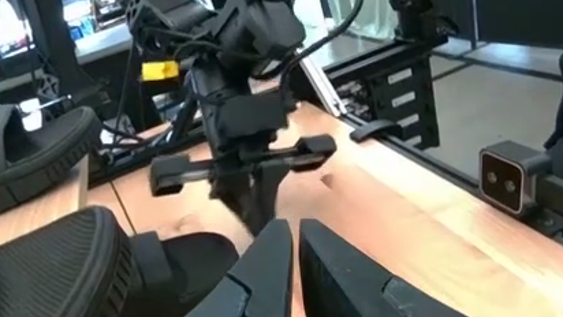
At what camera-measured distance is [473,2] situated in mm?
3226

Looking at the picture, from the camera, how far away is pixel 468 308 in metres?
0.306

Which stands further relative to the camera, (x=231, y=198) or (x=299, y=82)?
(x=299, y=82)

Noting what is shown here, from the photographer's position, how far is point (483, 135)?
87.81 inches

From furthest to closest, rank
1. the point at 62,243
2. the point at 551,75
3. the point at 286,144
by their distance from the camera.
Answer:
the point at 551,75, the point at 286,144, the point at 62,243

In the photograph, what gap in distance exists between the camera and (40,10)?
1.762 feet

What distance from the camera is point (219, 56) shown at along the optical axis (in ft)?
1.362

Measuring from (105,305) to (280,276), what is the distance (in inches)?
3.73

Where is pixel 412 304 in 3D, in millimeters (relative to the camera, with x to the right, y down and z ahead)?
(19, 21, 66)

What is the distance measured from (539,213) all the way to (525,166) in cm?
4.3

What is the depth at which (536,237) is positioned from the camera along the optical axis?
1.135 feet

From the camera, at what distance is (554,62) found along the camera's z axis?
109.81 inches

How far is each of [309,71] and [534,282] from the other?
1.519 feet

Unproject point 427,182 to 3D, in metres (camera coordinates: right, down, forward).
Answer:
(0.143, 0.024, 0.449)

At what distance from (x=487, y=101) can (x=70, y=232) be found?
8.918 feet

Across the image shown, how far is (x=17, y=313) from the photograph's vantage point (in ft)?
0.464

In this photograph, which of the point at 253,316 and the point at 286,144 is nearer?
the point at 253,316

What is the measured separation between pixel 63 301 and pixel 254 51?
298 mm

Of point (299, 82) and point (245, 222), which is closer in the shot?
point (245, 222)

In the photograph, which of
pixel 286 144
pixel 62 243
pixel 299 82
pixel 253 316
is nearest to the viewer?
pixel 253 316

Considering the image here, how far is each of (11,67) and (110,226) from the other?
1167mm

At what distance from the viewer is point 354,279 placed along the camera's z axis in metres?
0.074

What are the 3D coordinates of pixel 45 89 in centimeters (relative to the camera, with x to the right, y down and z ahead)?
(-33.2, -9.7, 59.7)
